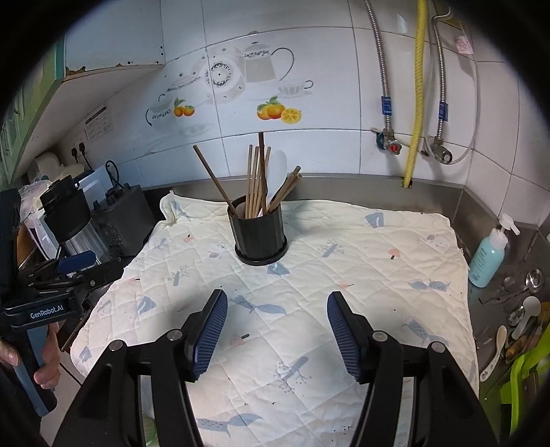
Operator: What distance separates the point at column 232, row 249 from the camera, in inches? Just the number.
Robot: 19
Operator: What distance separates the point at column 361, row 313 from the camera, in inches? Just the number.
Robot: 12
Operator: What distance separates the point at column 113, row 329 from the camera, in inches? Just the number.
Robot: 12
Operator: What distance separates the point at column 259, row 202 from the camera, in inches? Just the number.
Robot: 17
Operator: What distance separates the point at column 379, row 176 from the camera, in inches? Just the number.
Robot: 18
Operator: What distance separates the point at column 314, row 177 from the camera, in inches? Just the number.
Robot: 19
Operator: Work out how far the point at column 272, row 95 is from the camera's viewpoint. Answer in inches. Just the number.
Robot: 15
